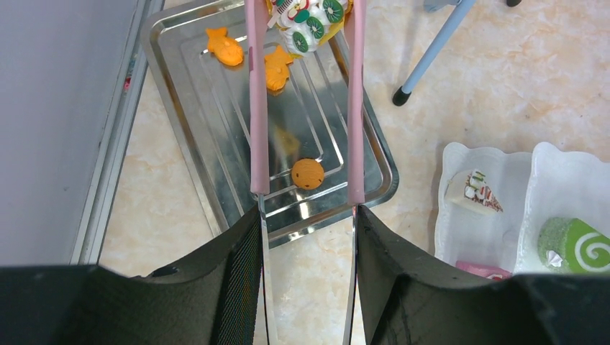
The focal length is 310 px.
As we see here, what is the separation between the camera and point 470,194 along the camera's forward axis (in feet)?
1.280

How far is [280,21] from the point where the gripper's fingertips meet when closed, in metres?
0.097

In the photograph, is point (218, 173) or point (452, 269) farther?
point (218, 173)

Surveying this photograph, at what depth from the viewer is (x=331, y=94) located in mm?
435

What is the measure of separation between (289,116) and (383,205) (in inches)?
7.07

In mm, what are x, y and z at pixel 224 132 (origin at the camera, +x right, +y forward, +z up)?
(-115, 418, 54)

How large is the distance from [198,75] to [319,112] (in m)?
0.173

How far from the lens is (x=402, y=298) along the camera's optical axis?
7.2 cm

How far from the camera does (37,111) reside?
12.59 inches

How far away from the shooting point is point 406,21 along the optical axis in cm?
45.5

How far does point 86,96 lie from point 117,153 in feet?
0.257

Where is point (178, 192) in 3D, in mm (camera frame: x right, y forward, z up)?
(-174, 408, -26)

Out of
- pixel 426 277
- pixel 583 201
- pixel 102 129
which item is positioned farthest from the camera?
pixel 102 129

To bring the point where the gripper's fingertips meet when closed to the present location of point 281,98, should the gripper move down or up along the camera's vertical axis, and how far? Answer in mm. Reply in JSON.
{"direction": "up", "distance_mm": 122}

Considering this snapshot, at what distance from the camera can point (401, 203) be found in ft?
1.419

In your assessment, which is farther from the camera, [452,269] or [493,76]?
[493,76]

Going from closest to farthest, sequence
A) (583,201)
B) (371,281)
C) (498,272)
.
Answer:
(371,281), (583,201), (498,272)

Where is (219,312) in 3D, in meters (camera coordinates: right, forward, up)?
(-0.020, 0.067, -0.030)

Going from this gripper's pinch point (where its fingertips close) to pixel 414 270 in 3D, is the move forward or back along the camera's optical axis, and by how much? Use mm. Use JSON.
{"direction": "back", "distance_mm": 75}

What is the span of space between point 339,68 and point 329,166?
14.0 cm

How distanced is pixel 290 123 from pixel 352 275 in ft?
0.723

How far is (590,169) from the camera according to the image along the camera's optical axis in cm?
31.1

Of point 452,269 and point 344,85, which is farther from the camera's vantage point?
point 344,85

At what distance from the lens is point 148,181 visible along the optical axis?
0.405 meters

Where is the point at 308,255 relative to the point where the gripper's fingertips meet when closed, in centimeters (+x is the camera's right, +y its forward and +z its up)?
(-0.2, 26.7, -9.2)

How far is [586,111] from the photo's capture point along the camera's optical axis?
0.468 meters

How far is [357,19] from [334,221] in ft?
0.989
